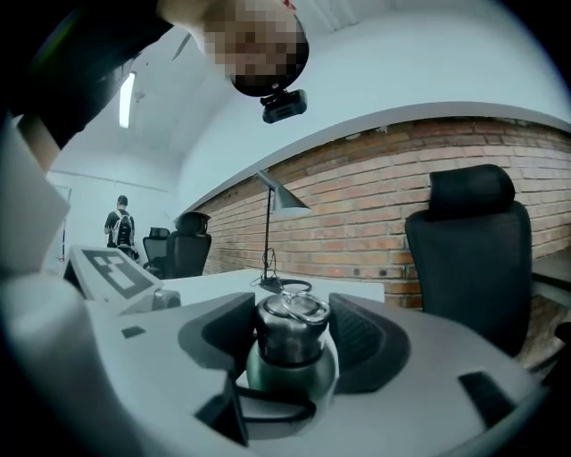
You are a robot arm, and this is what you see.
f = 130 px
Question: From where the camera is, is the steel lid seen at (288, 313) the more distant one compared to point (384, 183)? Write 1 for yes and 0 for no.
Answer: 0

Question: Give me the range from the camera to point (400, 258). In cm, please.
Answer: roughly 43.2 cm

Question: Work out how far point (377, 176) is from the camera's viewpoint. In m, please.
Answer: roughly 0.501 m

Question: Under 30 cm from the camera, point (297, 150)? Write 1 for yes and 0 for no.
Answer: 0

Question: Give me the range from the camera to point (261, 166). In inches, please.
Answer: roughly 32.7 in

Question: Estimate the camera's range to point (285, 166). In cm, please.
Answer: roughly 80.7 cm

